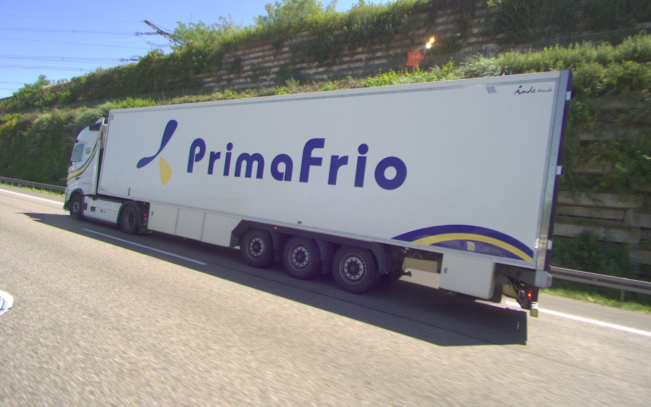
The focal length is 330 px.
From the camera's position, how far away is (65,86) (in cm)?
5579

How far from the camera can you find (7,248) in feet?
21.6

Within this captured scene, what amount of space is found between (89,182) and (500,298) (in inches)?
545

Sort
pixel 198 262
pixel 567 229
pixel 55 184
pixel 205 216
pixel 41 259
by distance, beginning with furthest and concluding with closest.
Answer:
pixel 55 184 > pixel 205 216 > pixel 198 262 > pixel 41 259 > pixel 567 229

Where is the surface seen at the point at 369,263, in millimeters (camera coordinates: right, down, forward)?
(852, 984, 6750)

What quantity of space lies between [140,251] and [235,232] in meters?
2.31

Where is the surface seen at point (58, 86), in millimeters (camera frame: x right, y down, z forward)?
(-45586, -20645, 56778)

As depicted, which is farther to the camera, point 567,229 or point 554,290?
point 554,290

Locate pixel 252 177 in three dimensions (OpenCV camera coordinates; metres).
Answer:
(-1.82, -0.83, 8.12)

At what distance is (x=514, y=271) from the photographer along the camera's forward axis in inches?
214

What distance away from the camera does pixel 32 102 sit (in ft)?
199

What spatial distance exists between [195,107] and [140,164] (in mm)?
2865

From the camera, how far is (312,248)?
284 inches

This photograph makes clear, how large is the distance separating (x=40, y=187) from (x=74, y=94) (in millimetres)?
26598

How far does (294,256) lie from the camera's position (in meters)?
7.49

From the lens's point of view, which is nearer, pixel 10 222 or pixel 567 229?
pixel 567 229

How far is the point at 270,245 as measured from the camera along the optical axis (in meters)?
7.95

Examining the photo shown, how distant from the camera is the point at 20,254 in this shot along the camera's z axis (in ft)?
20.4

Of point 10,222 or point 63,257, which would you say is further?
point 10,222

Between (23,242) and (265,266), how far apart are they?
17.4 feet

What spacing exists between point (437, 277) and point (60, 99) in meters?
68.2

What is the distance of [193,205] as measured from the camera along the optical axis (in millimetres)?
9211

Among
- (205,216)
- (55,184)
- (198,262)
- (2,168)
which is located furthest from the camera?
(2,168)
